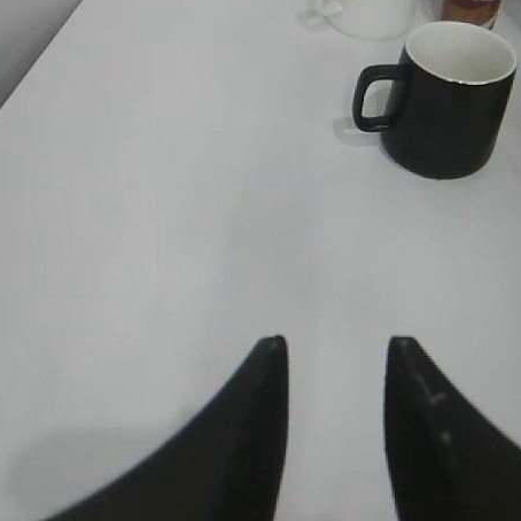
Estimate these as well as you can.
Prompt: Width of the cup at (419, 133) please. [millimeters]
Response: My estimate is 105 millimeters.

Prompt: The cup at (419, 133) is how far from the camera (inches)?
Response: The camera is 16.2 inches from the cup at (419, 133).

